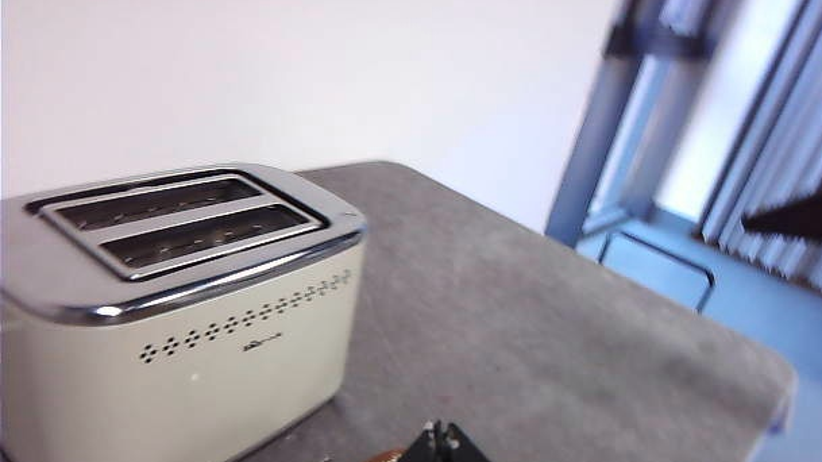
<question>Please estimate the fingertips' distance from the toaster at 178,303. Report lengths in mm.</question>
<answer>264 mm</answer>
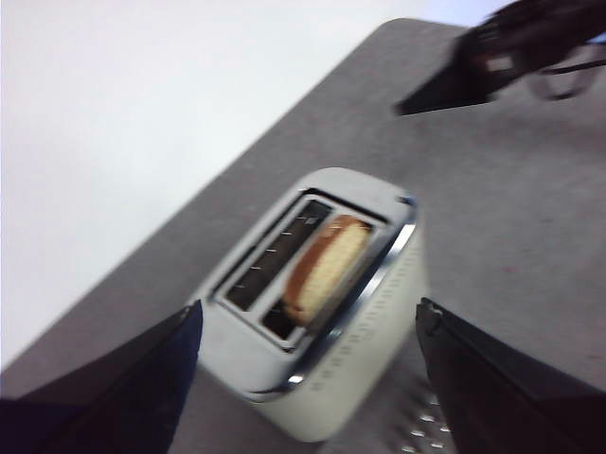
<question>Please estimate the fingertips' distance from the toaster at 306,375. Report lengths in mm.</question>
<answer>248 mm</answer>
